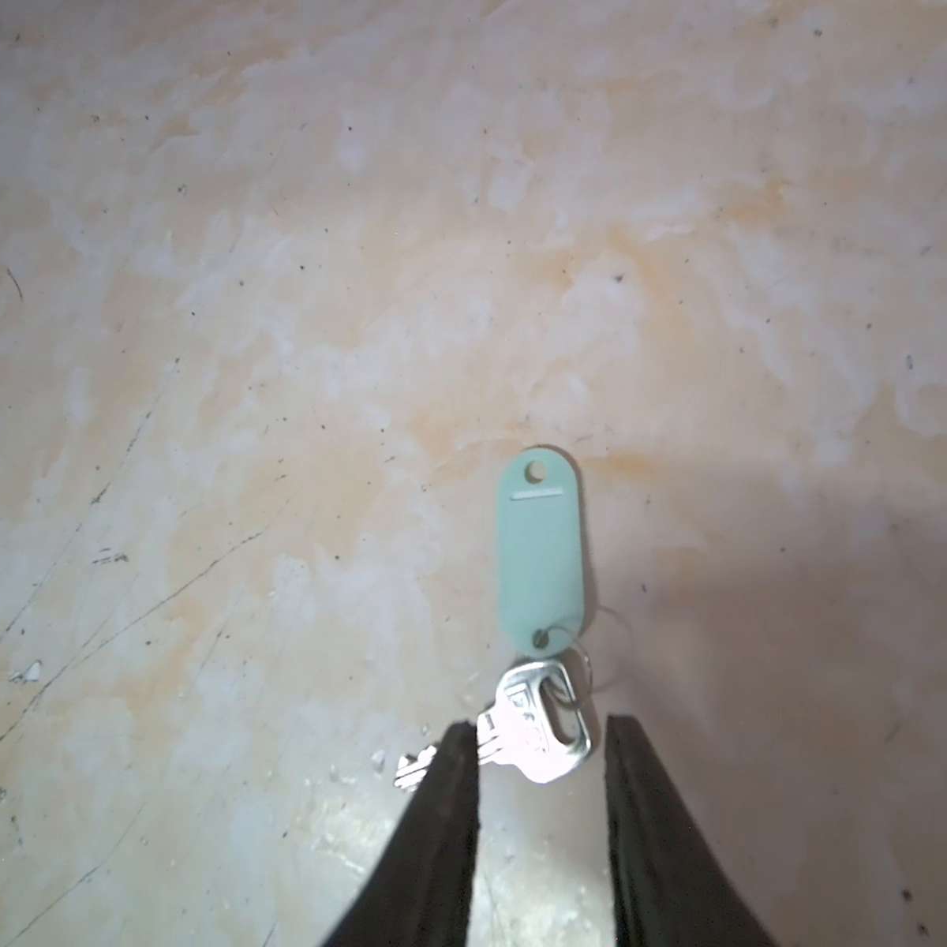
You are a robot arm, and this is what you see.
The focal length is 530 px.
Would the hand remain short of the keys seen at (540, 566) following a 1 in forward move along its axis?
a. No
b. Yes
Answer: b
